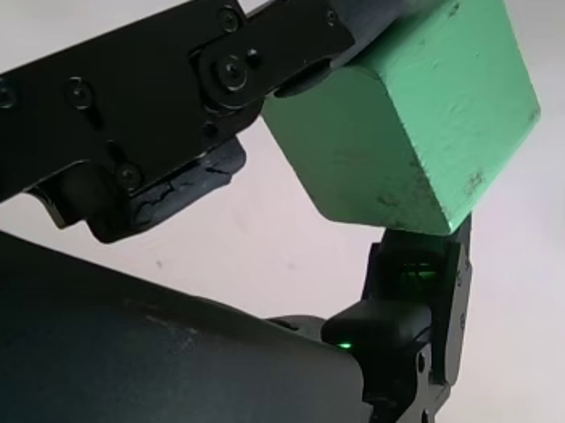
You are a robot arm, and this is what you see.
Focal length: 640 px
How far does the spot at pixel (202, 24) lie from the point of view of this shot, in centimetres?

Roughly 9.0 centimetres.

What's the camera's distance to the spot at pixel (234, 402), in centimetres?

Close to 7.4 centimetres.

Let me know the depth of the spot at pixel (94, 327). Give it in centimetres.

6.2 centimetres, roughly.

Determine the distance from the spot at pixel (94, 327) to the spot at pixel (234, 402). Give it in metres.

That's roughly 0.021 metres.

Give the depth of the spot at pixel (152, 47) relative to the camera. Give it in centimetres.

I'd estimate 8.6 centimetres.

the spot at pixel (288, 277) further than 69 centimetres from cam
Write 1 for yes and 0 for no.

0

